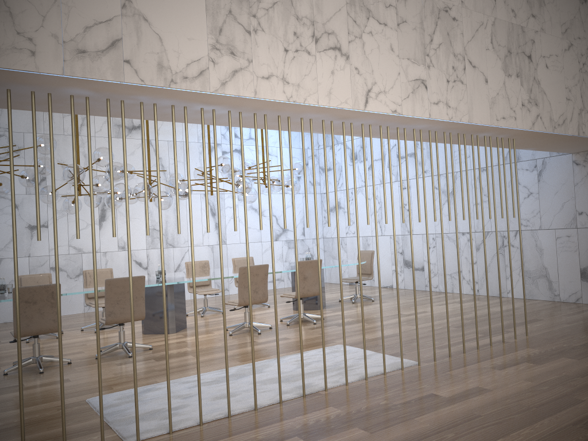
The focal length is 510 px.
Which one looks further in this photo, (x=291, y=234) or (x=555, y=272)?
(x=291, y=234)

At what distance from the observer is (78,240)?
10.7 metres

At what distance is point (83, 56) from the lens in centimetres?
328

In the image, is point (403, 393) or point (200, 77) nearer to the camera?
point (200, 77)

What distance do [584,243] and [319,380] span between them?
587cm

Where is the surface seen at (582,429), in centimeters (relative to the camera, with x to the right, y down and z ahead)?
(194, 140, 342)

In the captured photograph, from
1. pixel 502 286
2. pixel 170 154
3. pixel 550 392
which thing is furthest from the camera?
pixel 170 154

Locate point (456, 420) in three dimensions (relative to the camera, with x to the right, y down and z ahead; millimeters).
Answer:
(1186, 1453, 3709)

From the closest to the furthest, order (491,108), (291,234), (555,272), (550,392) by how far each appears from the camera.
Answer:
1. (550,392)
2. (491,108)
3. (555,272)
4. (291,234)

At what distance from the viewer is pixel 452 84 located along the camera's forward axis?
532 cm

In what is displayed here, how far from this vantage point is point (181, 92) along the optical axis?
3.72m

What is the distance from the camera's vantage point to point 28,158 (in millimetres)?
10267

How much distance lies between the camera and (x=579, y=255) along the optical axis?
8.44m

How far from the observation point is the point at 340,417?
388cm

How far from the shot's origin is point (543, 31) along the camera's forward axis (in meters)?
6.35

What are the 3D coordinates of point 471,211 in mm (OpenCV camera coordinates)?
(3549, -189, 10170)

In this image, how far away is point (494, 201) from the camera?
19.9 feet

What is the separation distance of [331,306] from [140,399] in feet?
18.2

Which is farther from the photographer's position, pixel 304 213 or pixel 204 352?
pixel 304 213

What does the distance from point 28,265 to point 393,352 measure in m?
7.79

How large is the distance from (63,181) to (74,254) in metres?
1.54

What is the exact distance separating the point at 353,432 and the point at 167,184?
575cm

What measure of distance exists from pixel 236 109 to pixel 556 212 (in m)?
6.72
